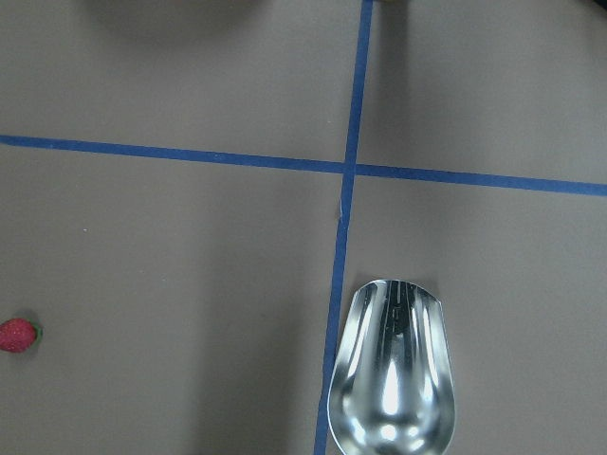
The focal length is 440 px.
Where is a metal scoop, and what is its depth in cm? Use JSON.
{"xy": [391, 392], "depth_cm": 34.9}
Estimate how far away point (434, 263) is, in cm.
37.8
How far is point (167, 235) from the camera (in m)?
0.406
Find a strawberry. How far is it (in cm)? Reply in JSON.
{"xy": [20, 332], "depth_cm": 39.2}
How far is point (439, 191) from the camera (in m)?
0.382
